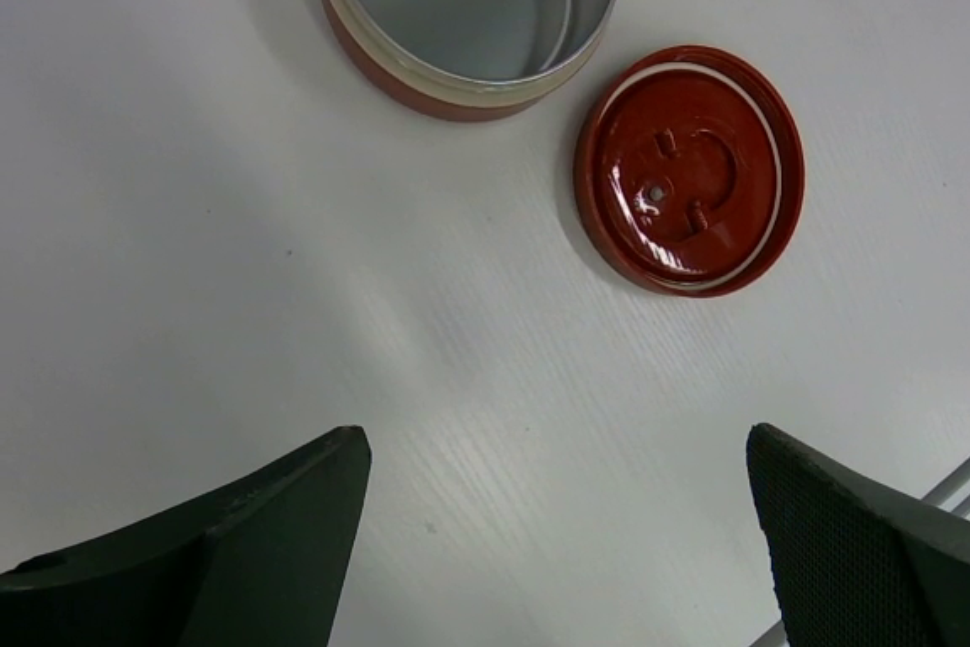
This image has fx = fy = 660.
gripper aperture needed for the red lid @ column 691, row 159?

That'd be about 11.5cm.

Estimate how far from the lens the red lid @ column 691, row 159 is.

About 31.9cm.

